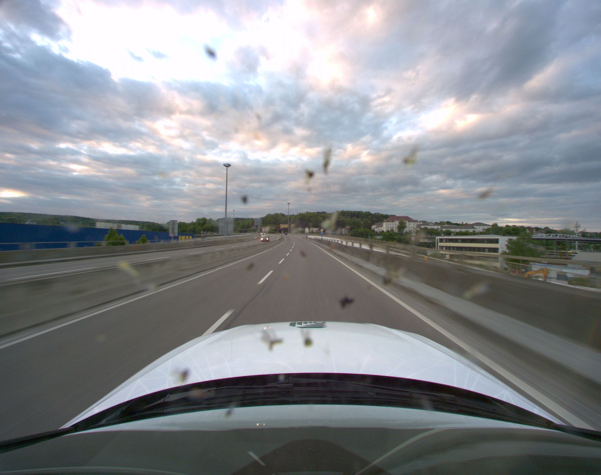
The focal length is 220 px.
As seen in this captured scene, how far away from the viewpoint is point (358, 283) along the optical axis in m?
7.37

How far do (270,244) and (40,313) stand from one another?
112 ft

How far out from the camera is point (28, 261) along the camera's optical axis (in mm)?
11997

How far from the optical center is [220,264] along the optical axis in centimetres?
1293

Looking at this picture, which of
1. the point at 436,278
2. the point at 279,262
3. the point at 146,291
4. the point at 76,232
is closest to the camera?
the point at 436,278

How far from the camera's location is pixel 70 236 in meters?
54.2

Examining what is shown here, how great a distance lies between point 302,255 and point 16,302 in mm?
15007

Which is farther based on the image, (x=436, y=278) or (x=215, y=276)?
(x=215, y=276)

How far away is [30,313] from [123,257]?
1425cm

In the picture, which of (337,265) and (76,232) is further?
(76,232)

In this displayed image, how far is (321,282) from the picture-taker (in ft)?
24.7

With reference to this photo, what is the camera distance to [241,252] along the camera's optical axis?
1978cm

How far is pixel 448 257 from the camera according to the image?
1113 inches

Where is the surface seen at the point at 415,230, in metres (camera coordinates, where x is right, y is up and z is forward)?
(15.37, 0.82, 31.24)

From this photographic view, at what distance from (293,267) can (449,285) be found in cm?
725

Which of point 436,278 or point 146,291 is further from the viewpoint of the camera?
point 146,291

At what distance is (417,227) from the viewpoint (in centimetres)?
3112

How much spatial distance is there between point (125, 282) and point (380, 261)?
9.48m

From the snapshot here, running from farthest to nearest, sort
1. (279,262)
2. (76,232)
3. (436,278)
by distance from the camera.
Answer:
(76,232) > (279,262) > (436,278)

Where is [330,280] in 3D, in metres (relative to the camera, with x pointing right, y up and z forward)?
(0.92, -1.54, 8.01)

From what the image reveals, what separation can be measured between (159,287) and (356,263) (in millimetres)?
8727

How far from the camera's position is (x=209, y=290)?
6.60 metres

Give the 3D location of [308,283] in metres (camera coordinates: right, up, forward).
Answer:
(0.11, -1.53, 7.38)
